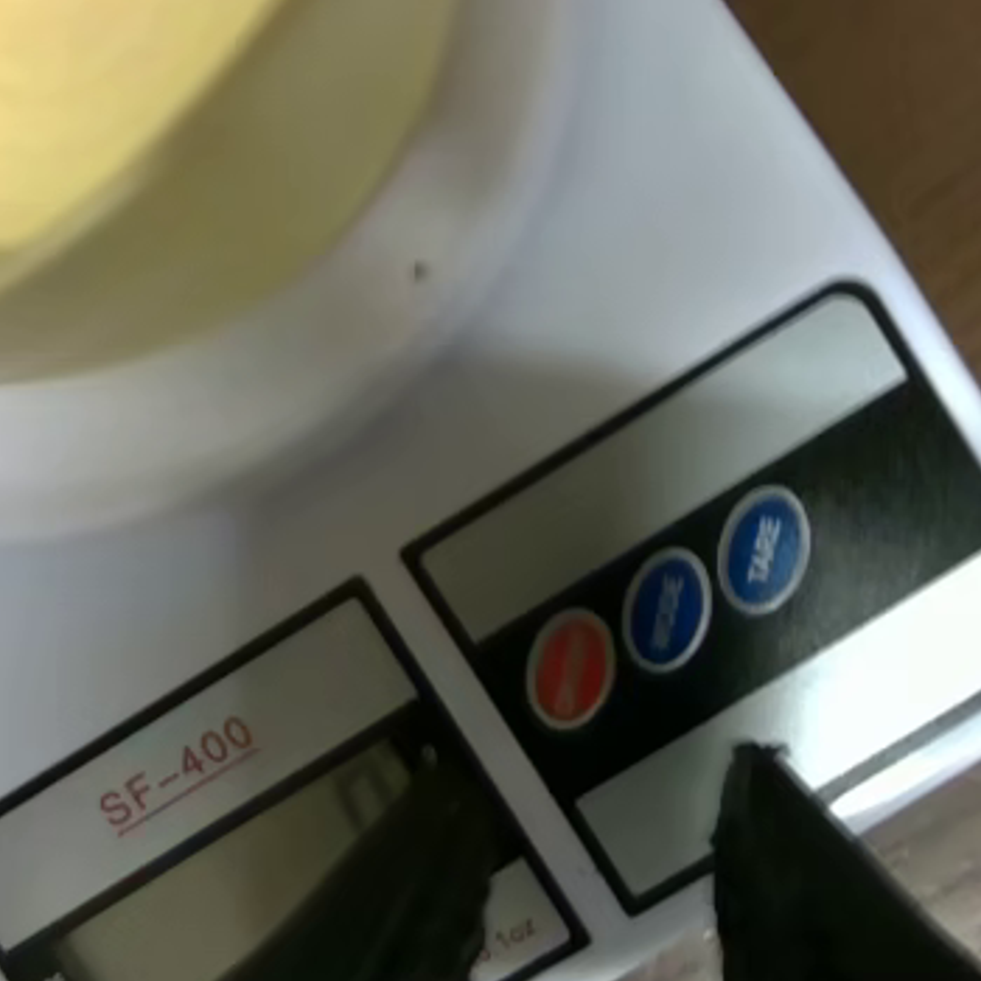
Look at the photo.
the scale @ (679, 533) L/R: right
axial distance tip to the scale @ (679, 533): 0.03 m
